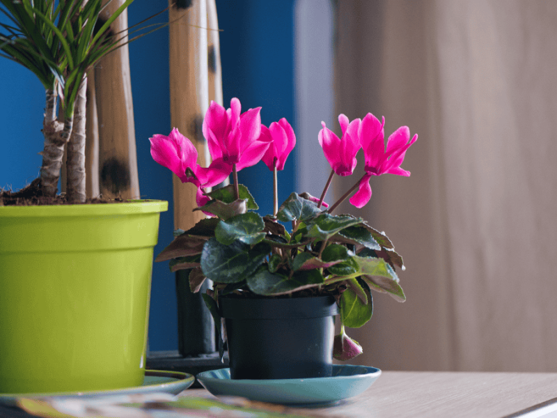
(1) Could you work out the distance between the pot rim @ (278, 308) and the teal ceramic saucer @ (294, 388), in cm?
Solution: 7.3 cm
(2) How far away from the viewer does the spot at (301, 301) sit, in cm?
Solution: 77.1 cm
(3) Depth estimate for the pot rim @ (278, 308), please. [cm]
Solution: 76.9 cm
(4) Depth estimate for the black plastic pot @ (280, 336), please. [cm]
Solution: 77.2 cm
